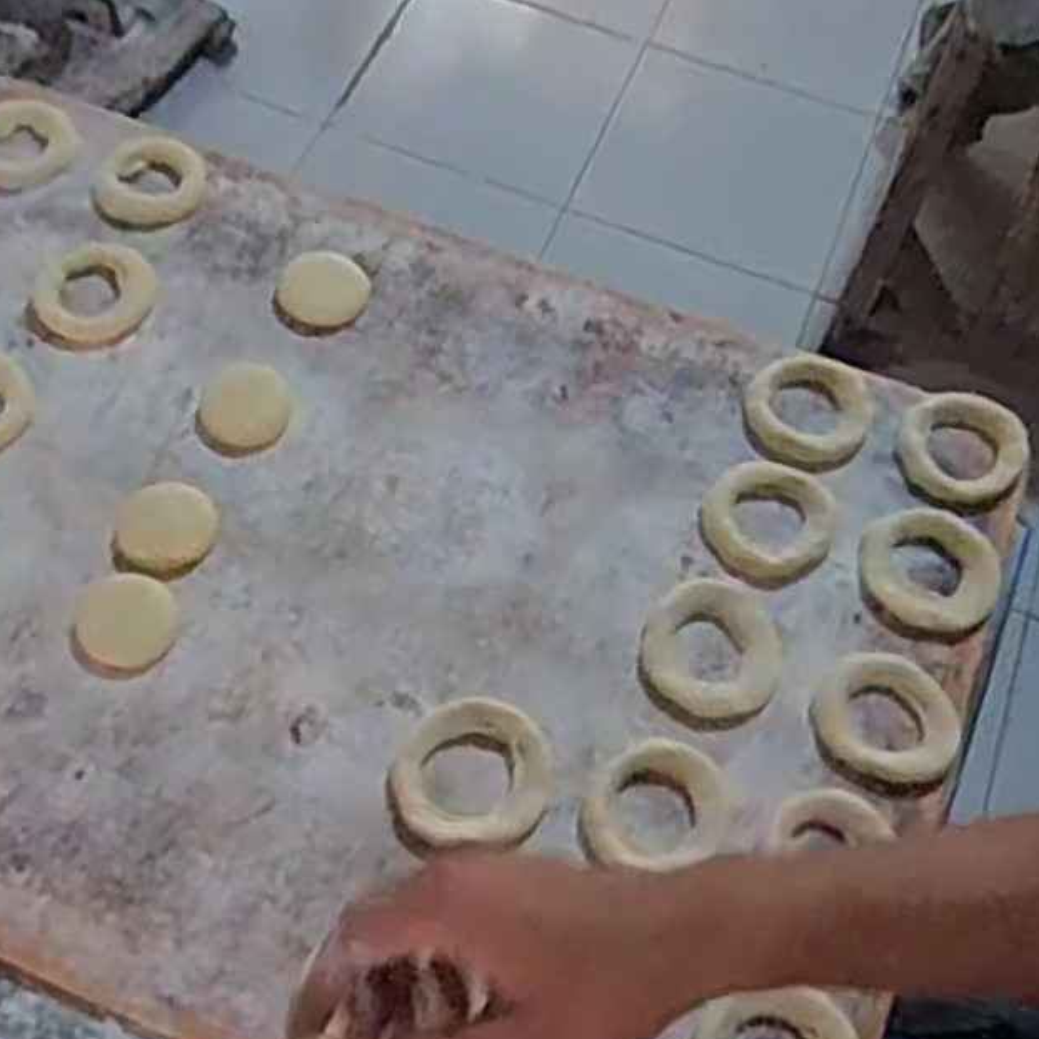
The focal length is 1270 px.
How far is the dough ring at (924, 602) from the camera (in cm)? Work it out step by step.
Edges: (857, 573), (1002, 573)
Actual size ≈ 6.7 cm
Apparent size = 1002 − 857 = 145 px
Distance = focal length × actual size / apparent size = 1270 × 6.7 / 145 = 58.7 cm
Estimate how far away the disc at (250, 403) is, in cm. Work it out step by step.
Edges: (196, 409), (292, 409)
Actual size ≈ 4.7 cm
Apparent size = 292 − 196 = 96 px
Distance = focal length × actual size / apparent size = 1270 × 4.7 / 96 = 62.2 cm
